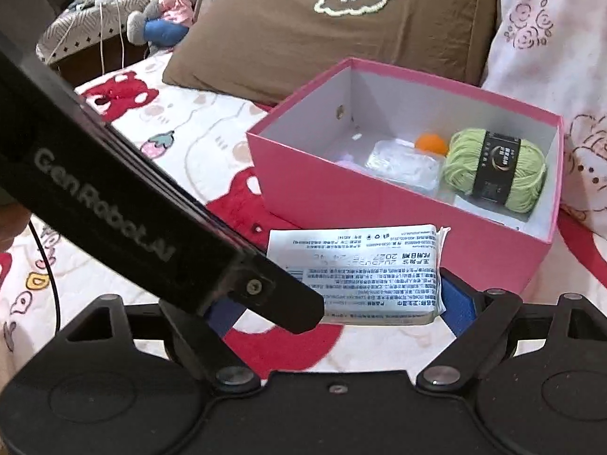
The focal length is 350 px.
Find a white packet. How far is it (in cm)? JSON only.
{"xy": [371, 275], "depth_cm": 12.6}
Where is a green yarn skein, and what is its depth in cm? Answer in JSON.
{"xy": [459, 169], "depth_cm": 36.1}
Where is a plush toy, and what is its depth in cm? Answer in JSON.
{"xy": [165, 21], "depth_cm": 97.3}
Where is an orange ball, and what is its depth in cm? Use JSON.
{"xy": [428, 142], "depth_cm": 41.8}
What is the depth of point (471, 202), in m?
0.38
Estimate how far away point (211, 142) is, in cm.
50.2
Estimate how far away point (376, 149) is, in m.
0.41
